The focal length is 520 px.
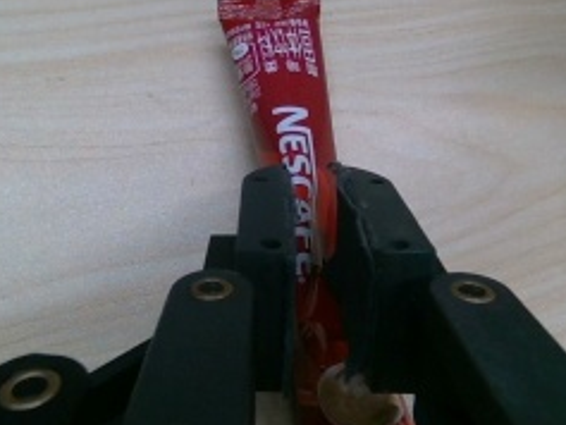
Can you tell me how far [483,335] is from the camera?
0.207ft

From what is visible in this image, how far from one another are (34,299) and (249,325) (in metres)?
0.066

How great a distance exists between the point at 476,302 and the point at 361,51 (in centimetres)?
9.6

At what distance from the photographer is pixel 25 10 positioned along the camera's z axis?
138mm

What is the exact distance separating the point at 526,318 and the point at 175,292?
1.77 inches

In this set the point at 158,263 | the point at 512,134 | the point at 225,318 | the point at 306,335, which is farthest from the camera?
the point at 512,134

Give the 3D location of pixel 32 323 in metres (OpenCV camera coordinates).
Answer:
(-0.052, 0.023, 0.107)

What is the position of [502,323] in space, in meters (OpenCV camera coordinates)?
(0.027, 0.014, 0.065)

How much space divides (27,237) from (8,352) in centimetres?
2.5

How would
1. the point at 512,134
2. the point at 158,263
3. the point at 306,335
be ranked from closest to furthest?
the point at 306,335
the point at 158,263
the point at 512,134

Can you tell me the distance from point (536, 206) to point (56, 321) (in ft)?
0.382

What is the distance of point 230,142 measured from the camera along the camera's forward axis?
129 mm

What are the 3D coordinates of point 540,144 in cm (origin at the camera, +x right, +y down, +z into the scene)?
(6.9, -1.8, 14.0)

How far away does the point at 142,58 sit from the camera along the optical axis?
0.447 feet

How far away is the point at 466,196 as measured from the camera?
13.1 cm

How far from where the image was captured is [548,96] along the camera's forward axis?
14.7cm

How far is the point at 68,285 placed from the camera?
111 mm

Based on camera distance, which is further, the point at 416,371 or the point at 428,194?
the point at 428,194

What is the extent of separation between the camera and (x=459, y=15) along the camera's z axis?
156 mm

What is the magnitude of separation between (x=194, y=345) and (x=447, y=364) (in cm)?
3.1

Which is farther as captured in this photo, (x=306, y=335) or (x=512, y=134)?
(x=512, y=134)

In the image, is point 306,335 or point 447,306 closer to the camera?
point 447,306

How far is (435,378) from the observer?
0.071 meters
